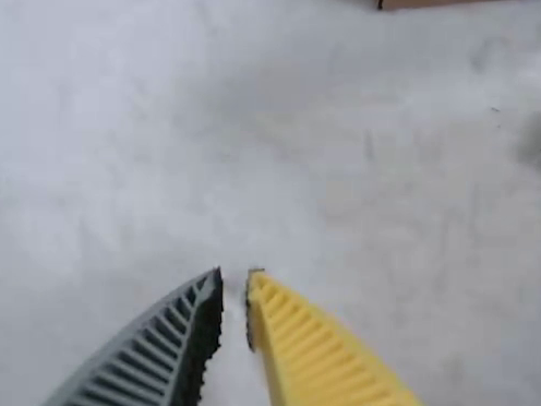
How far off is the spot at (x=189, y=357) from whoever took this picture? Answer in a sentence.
The spot at (x=189, y=357) sits about 10.1 cm away.

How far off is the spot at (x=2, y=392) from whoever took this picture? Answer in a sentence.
The spot at (x=2, y=392) sits about 14.3 cm away.

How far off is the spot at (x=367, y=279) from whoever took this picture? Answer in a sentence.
The spot at (x=367, y=279) sits about 15.5 cm away.

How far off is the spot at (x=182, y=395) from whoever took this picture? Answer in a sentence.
The spot at (x=182, y=395) sits about 9.2 cm away.

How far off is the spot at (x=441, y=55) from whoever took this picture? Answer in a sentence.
The spot at (x=441, y=55) sits about 18.2 cm away.

